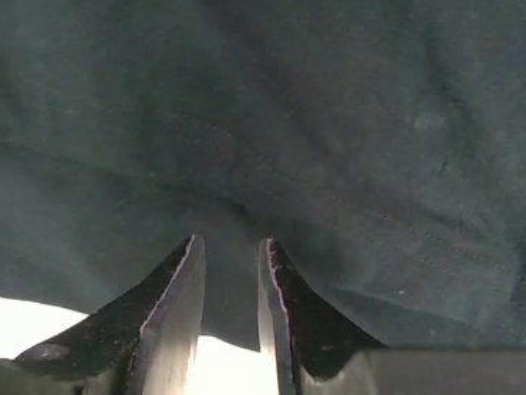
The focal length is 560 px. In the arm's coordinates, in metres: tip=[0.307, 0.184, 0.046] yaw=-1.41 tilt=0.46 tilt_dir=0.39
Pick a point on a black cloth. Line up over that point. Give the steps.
Black cloth: at (405, 61)
Spot straight below the gripper: (243, 207)
Error right in the picture ≈ 0.044 m
Error up in the picture ≈ 0.047 m
Picture right, in the arm's axes = (cos(yaw), sin(yaw)) = (cos(-1.41), sin(-1.41)) = (0.160, -0.987)
Picture up, in the arm's axes = (-sin(yaw), cos(yaw)) = (0.987, 0.160)
Move = error right × picture right + error up × picture up = 0.044 × (0.160, -0.987) + 0.047 × (0.987, 0.160) = (0.053, -0.036) m
New position = tip + move = (0.307, 0.184) + (0.053, -0.036) = (0.360, 0.148) m
Distance to move = √(0.053² + (-0.036)²) = 0.064 m
Already lined up (within 0.02 m)? 0.064 ≥ 0.02, so no
